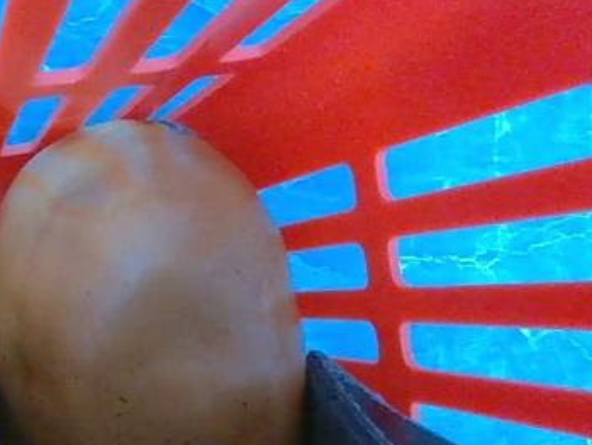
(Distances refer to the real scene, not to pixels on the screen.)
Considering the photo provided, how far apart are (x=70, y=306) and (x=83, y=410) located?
0.017m

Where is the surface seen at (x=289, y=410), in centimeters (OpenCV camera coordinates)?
(-0.1, 3.2, 12.6)

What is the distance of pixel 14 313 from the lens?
4.49 inches

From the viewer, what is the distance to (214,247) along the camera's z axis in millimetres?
119

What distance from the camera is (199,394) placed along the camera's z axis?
0.377ft

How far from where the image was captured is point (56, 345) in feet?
0.364

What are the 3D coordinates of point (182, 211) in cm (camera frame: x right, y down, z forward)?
(-1.9, -0.2, 11.8)

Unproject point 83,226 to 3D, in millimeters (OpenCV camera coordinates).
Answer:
(-34, 1, 113)

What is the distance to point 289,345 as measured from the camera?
12.8cm

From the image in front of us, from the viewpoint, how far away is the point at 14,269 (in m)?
0.115

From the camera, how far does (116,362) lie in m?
0.110

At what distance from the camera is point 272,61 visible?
4.99 inches

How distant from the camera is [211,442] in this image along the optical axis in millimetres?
117
